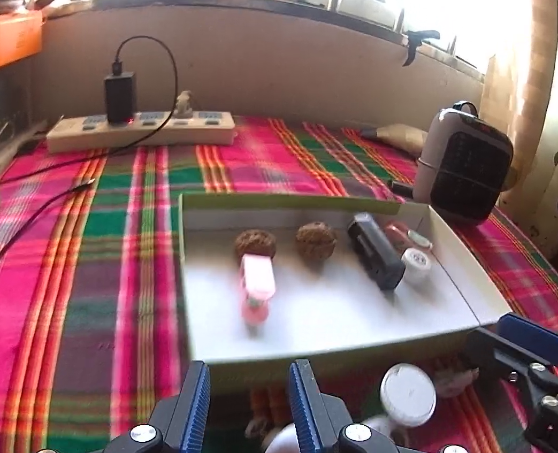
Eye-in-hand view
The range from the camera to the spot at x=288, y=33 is 0.52 m.
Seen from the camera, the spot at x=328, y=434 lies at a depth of 0.07 m.
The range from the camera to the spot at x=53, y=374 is 0.14 m.
